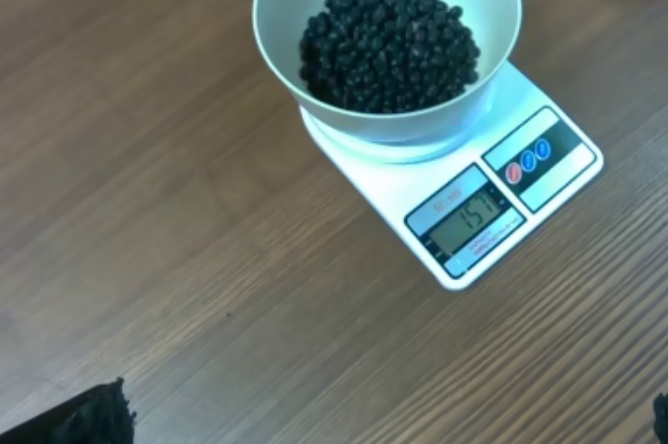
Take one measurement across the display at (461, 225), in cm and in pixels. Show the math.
Real size ~ 5.0 cm
Edge pixels: (437, 246), (492, 200)
Size in the image = sqrt((492 - 437)**2 + (246 - 200)**2) = 72 px
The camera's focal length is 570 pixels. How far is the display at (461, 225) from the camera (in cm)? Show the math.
Distance = focal length * real size / size in the image = 570 * 5.0 / 72 = 39.6 cm
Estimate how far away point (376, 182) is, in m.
0.40
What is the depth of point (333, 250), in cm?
40.2
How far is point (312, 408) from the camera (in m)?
0.37
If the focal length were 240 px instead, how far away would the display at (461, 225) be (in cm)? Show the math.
Distance = focal length * real size / size in the image = 240 * 5.0 / 72 = 16.7 cm
